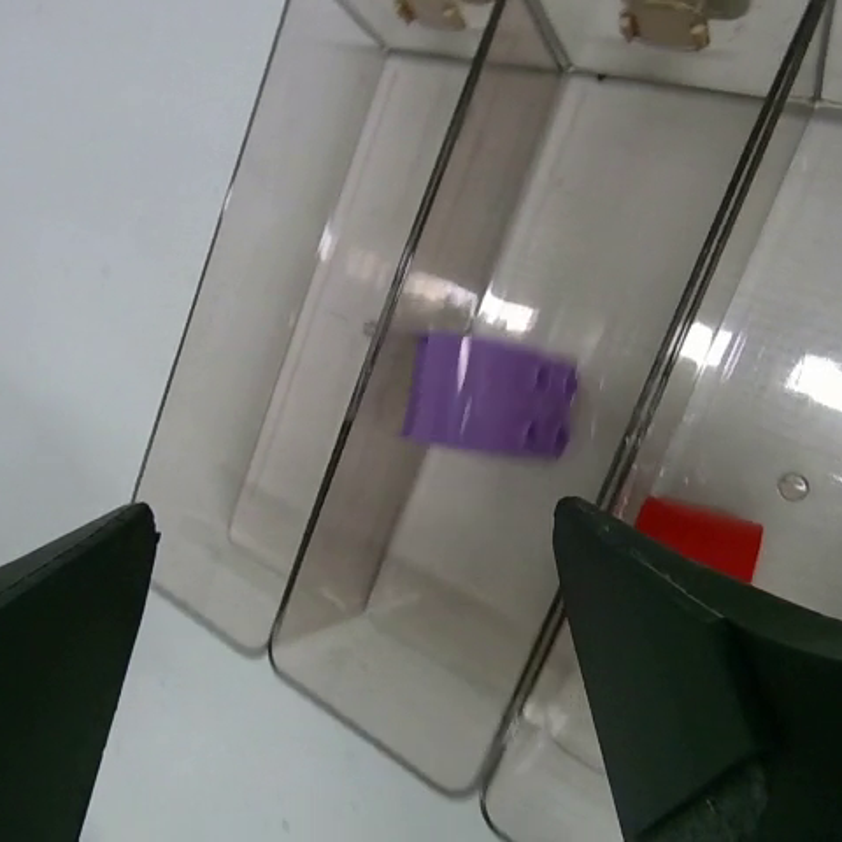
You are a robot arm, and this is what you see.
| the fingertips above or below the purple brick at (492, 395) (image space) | Below. |
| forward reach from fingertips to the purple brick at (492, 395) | 6 cm. |
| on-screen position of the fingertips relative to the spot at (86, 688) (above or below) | Above. |
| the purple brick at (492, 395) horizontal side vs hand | Right. |
